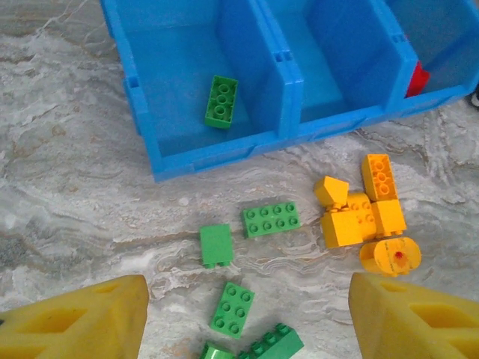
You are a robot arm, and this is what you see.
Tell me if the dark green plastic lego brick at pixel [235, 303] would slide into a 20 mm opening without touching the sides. No.
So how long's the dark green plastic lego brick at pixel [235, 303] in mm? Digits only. 48
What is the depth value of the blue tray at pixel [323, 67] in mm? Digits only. 443
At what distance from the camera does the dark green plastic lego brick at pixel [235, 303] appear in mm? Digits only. 302
